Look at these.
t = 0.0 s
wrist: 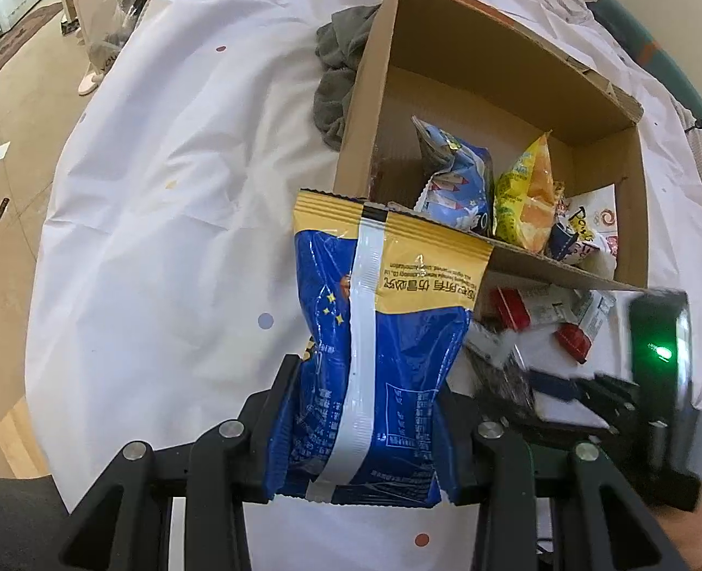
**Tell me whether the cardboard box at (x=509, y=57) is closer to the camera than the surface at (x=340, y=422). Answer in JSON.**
{"estimate": false}

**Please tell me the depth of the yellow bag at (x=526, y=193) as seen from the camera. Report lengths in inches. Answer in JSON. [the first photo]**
{"estimate_in": 8.5}

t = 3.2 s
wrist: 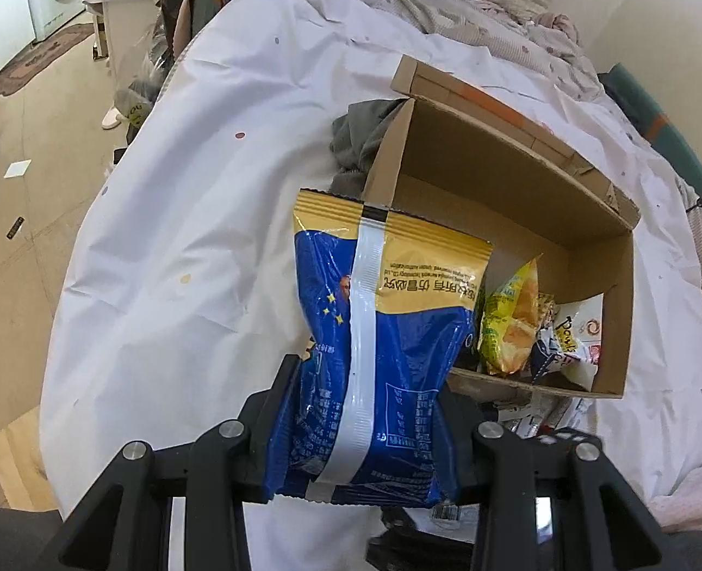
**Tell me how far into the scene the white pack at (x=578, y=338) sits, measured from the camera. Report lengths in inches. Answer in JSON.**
{"estimate_in": 11.0}

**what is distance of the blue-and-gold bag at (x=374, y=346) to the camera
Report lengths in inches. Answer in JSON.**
{"estimate_in": 3.8}

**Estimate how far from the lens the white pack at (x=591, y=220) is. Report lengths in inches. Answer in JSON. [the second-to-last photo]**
{"estimate_in": 10.1}

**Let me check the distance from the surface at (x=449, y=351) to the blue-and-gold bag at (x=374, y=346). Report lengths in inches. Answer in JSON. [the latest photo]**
{"estimate_in": 0.9}

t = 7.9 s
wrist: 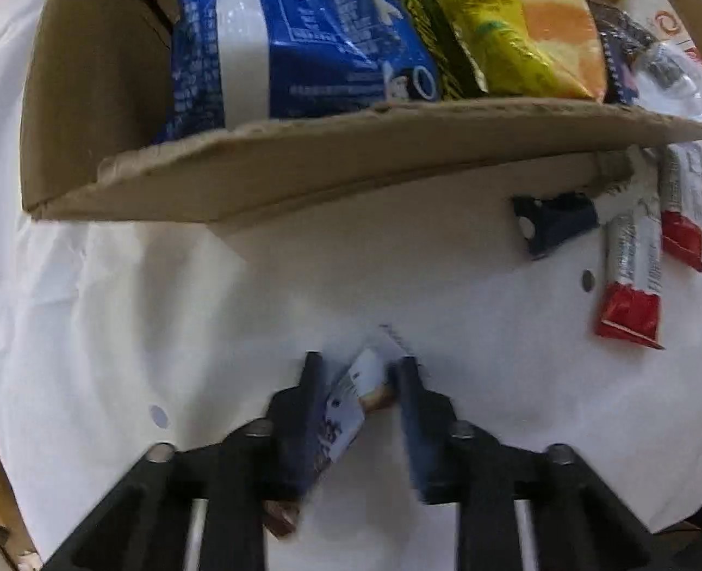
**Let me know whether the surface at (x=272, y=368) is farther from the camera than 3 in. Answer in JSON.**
{"estimate": true}

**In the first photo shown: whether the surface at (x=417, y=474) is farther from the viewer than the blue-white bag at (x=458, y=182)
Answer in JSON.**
{"estimate": false}

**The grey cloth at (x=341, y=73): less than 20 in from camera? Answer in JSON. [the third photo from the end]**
{"estimate": true}

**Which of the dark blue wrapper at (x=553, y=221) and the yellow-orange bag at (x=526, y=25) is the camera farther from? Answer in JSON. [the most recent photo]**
{"estimate": "dark blue wrapper"}

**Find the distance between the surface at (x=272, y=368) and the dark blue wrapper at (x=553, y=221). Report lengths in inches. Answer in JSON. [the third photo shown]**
{"estimate_in": 5.1}

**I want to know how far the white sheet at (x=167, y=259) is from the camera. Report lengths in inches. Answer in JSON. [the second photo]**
{"estimate_in": 10.4}

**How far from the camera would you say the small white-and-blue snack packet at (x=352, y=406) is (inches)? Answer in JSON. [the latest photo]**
{"estimate_in": 4.3}

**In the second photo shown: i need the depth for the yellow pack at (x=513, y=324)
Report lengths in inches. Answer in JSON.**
{"estimate_in": 9.6}

